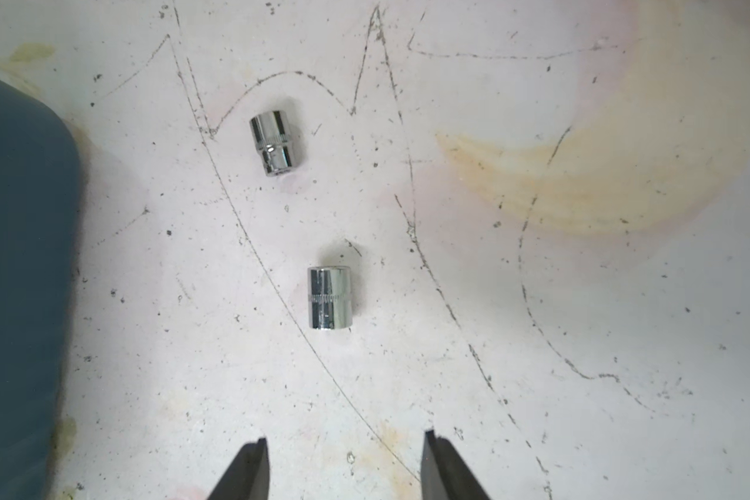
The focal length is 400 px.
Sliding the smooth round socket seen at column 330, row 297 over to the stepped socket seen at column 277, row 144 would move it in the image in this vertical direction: up.
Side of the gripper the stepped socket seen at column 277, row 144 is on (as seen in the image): left
